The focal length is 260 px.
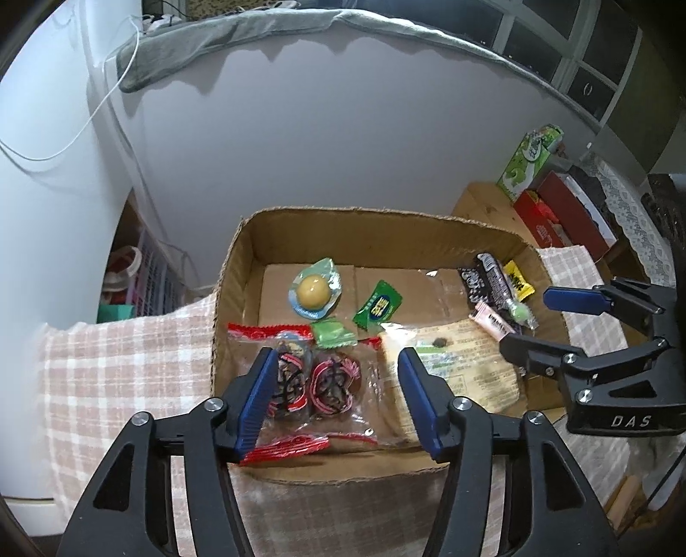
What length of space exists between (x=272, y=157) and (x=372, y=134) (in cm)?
23.2

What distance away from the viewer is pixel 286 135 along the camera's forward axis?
48.3 cm

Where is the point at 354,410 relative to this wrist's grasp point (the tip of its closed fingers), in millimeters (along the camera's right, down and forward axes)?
(10, 41, 17)

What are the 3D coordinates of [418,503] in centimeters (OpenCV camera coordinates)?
(6.1, 16.6, 14.2)

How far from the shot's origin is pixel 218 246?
721mm

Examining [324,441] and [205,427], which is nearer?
[205,427]

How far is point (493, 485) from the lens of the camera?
14.7cm

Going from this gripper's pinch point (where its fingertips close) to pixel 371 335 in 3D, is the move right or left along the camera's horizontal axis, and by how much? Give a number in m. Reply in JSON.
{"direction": "right", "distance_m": 0.026}

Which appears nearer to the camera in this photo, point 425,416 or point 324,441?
point 425,416

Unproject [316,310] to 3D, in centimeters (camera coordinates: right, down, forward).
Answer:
(-1.7, 1.9, 19.8)

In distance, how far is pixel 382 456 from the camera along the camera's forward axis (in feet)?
0.446

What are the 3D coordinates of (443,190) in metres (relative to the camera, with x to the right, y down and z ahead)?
(0.335, -0.300, 0.751)

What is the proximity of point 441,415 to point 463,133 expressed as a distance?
72.3cm

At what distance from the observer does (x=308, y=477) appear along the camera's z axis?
0.102m

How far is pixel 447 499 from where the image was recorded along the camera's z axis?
0.041m

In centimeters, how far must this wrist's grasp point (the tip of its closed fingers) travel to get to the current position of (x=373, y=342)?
4.0

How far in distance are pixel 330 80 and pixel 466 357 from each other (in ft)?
1.671

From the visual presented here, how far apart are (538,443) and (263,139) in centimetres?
59.3

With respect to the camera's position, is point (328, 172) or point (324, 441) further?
point (328, 172)

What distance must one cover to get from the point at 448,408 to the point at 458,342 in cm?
10.9

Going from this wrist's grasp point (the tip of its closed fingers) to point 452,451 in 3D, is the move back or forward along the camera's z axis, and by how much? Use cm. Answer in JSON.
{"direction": "back", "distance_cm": 7.3}

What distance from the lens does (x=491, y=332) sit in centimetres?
17.2

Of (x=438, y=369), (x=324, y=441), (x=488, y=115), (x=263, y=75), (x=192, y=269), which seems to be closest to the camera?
(x=324, y=441)

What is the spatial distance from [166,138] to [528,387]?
0.687 metres

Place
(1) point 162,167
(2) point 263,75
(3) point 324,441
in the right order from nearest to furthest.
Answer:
1. (3) point 324,441
2. (2) point 263,75
3. (1) point 162,167

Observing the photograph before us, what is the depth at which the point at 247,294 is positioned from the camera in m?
0.184

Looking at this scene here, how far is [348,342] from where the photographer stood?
0.529 ft
